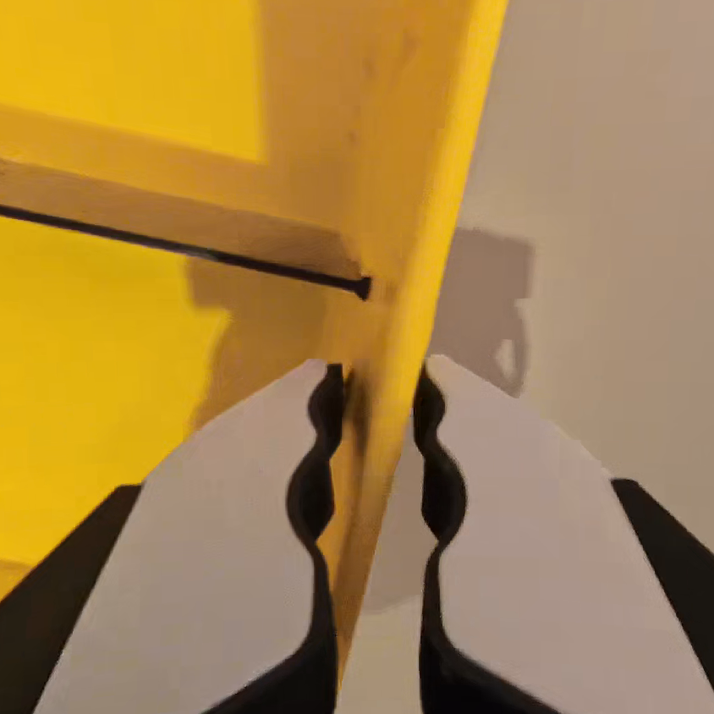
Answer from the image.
The point at <95, 84> is how far from the camera? No need to be exact.
Approx. 188 mm
Give me the direct distance from the point at <74, 109> to the point at <95, 84>. No need to be exact.
Approx. 9 mm
400 mm: is the point at <97, 401> farther than that from the camera? Reply YES or NO.
NO
If I'm looking through this camera, how far away is the point at <488, 134>? No need to be exact.
Approx. 193 mm
Find the distance between the point at <591, 154> and the point at <97, 401>. No need to be exact.
Approx. 162 mm
Compute the depth of the point at <591, 154> in camera coordinates. No need to be exact.
Approx. 194 mm
Of the point at <74, 109> and the point at <491, 505>, which sits deeper in the scene?
The point at <74, 109>
